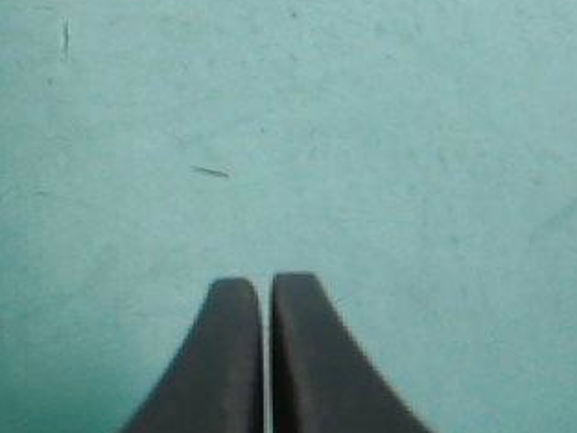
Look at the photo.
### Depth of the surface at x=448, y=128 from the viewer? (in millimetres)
Around 252 millimetres

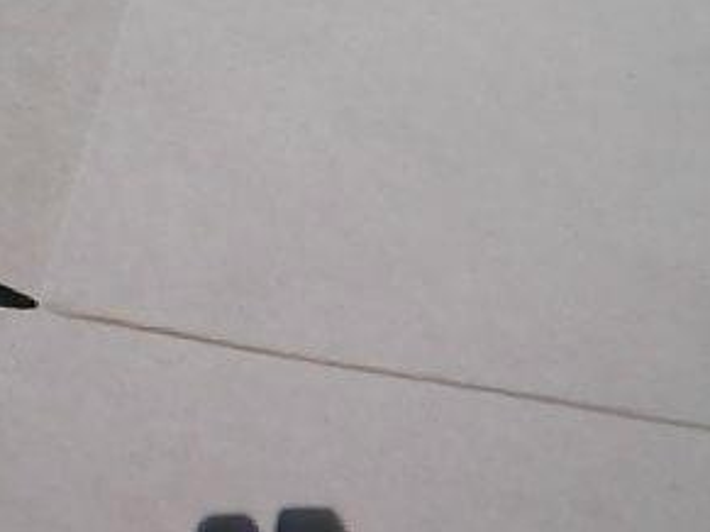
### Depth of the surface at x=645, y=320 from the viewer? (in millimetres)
Around 287 millimetres

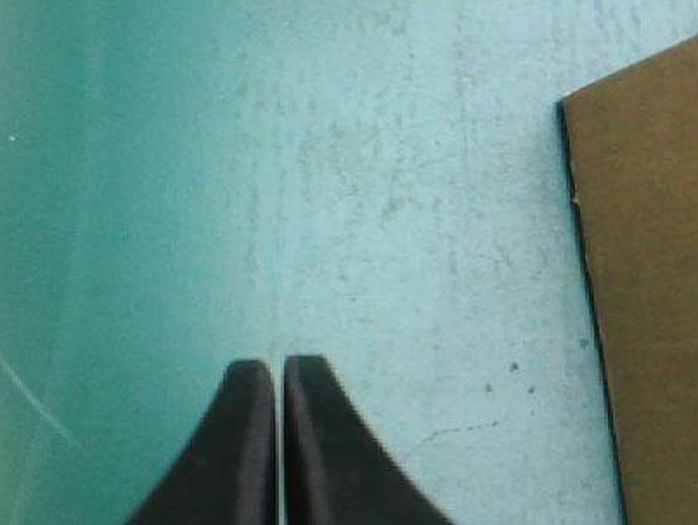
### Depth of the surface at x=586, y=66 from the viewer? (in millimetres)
Around 371 millimetres

